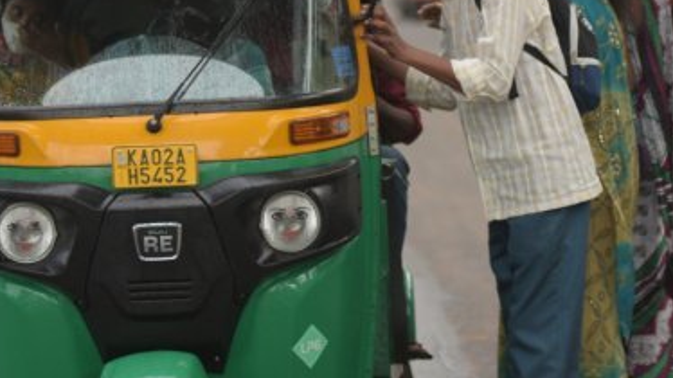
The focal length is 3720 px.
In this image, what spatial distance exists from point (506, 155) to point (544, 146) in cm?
10

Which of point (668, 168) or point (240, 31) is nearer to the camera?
point (240, 31)

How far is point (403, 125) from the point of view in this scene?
1016cm

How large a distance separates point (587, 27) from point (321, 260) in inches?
53.0

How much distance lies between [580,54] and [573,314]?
70cm

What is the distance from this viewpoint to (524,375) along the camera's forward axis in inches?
395

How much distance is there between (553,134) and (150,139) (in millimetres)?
1287

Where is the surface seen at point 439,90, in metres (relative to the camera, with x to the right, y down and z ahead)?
(0.27, -0.26, 9.85)

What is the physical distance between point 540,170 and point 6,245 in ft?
5.02

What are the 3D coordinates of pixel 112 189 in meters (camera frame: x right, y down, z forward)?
(-0.54, 0.00, 9.02)

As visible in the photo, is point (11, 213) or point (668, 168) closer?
point (11, 213)

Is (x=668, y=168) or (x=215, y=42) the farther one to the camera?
(x=668, y=168)

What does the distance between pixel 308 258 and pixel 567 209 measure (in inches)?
39.5

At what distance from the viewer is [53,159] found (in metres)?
9.08

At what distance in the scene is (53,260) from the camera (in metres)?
9.03

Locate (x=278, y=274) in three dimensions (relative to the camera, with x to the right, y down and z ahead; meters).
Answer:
(-0.14, 0.21, 9.12)

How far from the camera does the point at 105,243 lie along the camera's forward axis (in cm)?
899

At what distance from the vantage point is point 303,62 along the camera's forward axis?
936cm

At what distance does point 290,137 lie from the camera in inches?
361

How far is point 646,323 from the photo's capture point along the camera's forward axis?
10987 mm

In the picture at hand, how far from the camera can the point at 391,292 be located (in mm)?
10157
